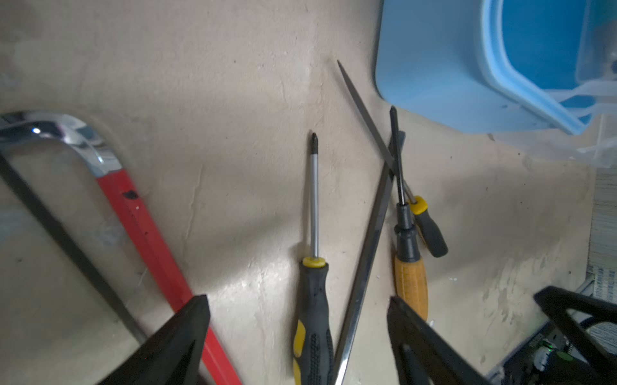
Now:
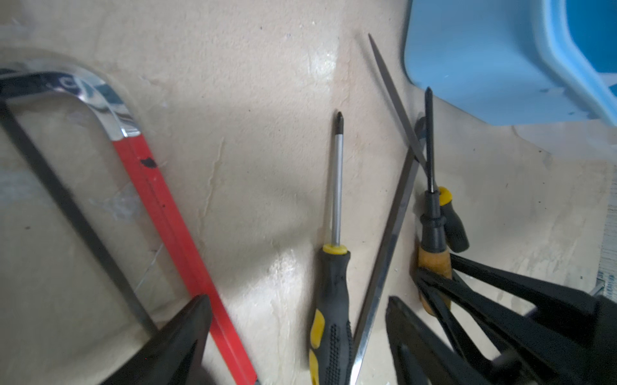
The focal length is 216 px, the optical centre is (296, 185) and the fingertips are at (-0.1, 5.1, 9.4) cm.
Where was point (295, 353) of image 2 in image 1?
[280, 362]
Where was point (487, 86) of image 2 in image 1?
[453, 103]
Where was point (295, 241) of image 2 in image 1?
[276, 255]
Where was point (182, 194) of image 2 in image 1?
[165, 219]
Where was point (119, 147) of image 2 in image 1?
[102, 182]
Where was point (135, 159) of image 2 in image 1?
[118, 193]
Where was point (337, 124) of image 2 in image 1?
[312, 144]
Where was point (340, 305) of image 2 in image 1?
[320, 315]
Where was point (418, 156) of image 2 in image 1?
[393, 169]
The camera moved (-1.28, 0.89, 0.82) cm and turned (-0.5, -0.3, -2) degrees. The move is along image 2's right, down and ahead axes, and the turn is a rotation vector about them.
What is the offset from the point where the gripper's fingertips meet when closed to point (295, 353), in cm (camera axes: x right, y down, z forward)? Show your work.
Match in image 1: (280, 362)
Lens distortion: small
Corrected for the turn = (280, 362) rotated by (0.5, 0.3, 2) degrees = (275, 358)
Parallax in x = 275 - 295 = -20 px
Pixels from centre = 275 - 296 = -21 px
Depth = (focal length * move right - pixels from centre * move ahead) / parallax = (216 * (-1.28) - (-21) * 0.82) / (-20) = (-276.48 - (-17.22)) / (-20) = -259.26 / (-20) = 13.0 cm
Right of the camera: about 0.0 cm
Down from the camera: about 9.5 cm
From the fingertips = (right, down, depth) - fingertips = (0.0, 9.5, 13.0) - (-0.1, 5.1, 9.4) = (0.1, 4.4, 3.6) cm
Between the fingers? no
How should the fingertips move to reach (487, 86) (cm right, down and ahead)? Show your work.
Match in image 1: (453, 103)
Lens distortion: small
Corrected for the turn = (453, 103) rotated by (0.5, 0.3, 2) degrees = (458, 106)
Parallax in x = 458 - 487 = -29 px
Pixels from centre = 458 - 296 = 162 px
Depth = (focal length * move right - pixels from centre * move ahead) / parallax = (216 * (-1.28) - 162 * 0.82) / (-29) = (-276.48 - 132.84) / (-29) = -409.32 / (-29) = 14.1 cm
Right of the camera: about 12.6 cm
Down from the camera: about -6.1 cm
From the fingertips = (right, down, depth) - fingertips = (12.6, -6.1, 14.1) - (-0.1, 5.1, 9.4) = (12.7, -11.2, 4.7) cm
Between the fingers? no
